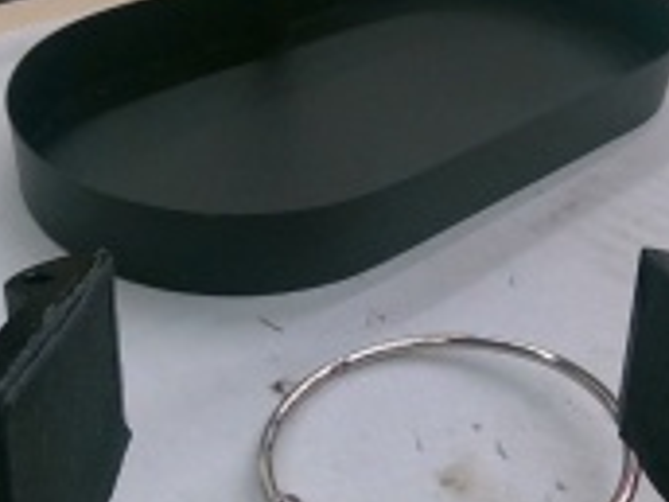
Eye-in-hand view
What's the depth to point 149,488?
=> 19.6 centimeters
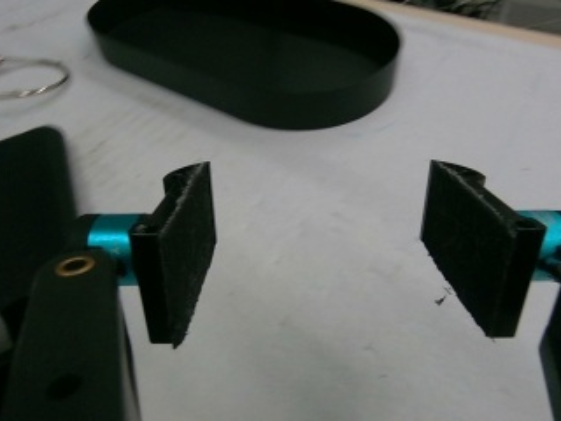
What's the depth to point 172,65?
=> 27.8 centimeters
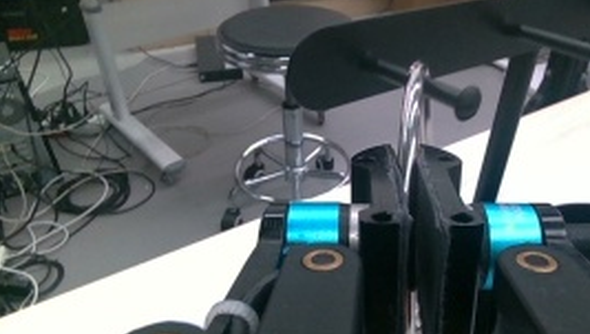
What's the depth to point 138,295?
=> 31.8 centimeters
